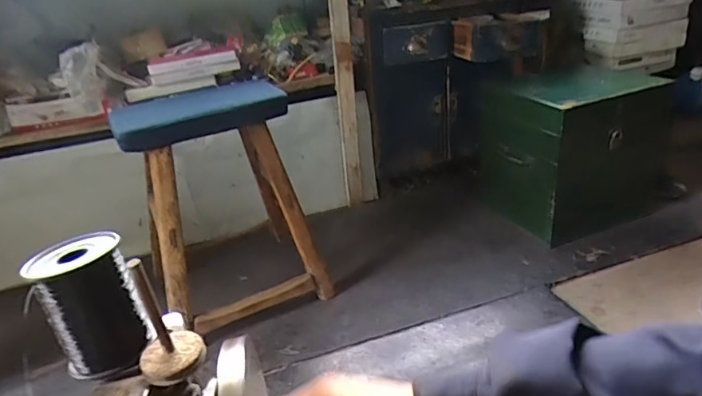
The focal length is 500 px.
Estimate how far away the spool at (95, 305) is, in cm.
22.1
